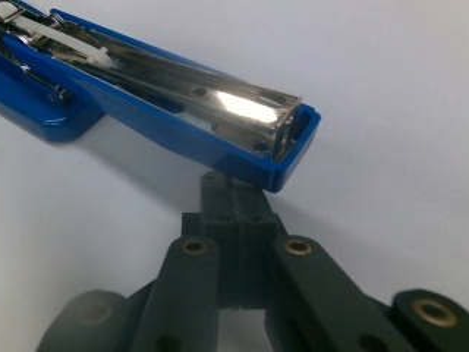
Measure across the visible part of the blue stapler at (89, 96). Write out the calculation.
True size ≈ 4.3 cm
Edge pixels: (75, 136), (113, 32)
Size in pixels = √((113 - 75)² + (136 - 32)²) = 111 px
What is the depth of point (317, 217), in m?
0.11
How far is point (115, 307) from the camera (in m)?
0.06
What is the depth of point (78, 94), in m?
0.12
